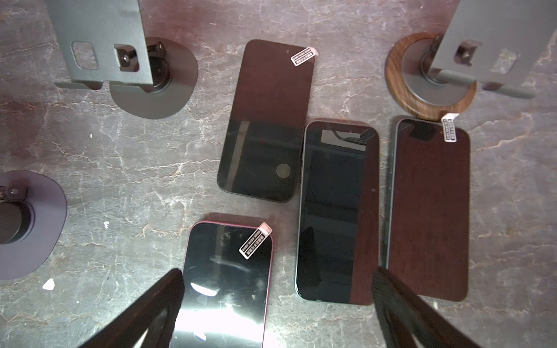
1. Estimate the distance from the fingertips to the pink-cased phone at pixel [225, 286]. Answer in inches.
3.3 inches.
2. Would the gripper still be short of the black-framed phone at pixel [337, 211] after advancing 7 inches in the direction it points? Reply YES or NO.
NO.
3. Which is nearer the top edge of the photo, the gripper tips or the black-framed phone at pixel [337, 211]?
The black-framed phone at pixel [337, 211].
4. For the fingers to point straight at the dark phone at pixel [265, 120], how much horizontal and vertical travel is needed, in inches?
0.3 inches left and 1.7 inches up.
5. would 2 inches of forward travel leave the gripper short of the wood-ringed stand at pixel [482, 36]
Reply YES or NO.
YES.
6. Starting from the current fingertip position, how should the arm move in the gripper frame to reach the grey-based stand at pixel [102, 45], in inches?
4.6 inches left, 3.9 inches up and 3.8 inches forward.
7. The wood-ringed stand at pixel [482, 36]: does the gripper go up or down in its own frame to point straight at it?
Up.
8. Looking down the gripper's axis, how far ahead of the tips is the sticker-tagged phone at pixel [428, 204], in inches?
3.2 inches.
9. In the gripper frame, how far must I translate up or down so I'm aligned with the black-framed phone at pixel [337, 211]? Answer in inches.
0.8 inches down.
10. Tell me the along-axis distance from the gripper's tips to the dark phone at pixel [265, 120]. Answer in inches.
4.9 inches.
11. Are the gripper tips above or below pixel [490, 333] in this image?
Above.
